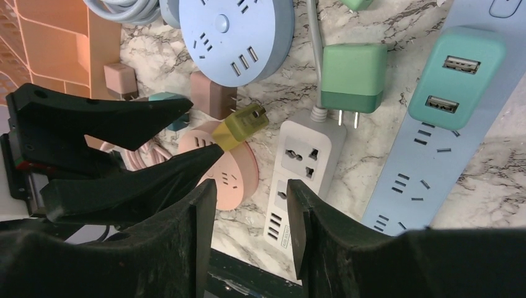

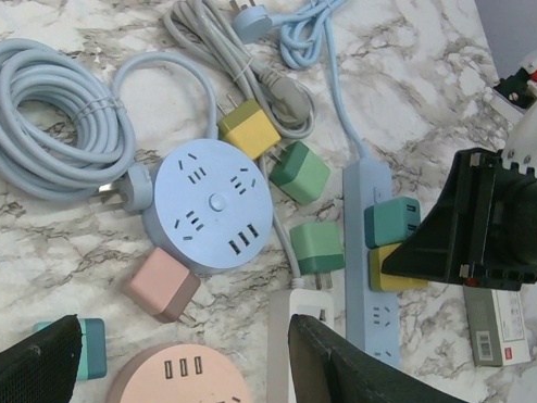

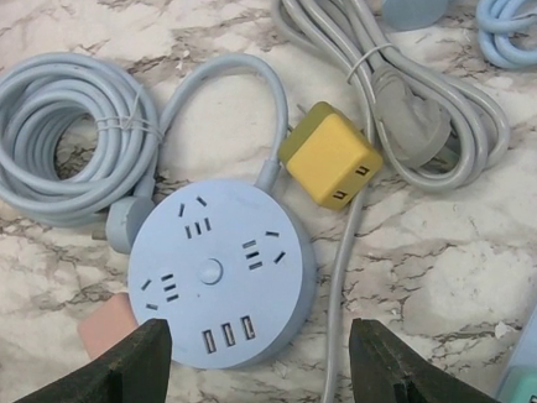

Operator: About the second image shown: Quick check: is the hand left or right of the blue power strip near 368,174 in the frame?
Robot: Left.
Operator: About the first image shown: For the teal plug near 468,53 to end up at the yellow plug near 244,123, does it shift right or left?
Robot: Left.
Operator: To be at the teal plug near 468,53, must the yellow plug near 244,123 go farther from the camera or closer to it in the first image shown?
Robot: Closer.
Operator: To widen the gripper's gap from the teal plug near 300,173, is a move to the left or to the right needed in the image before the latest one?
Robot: Left.
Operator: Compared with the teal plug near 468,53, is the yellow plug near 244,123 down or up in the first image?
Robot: Down.
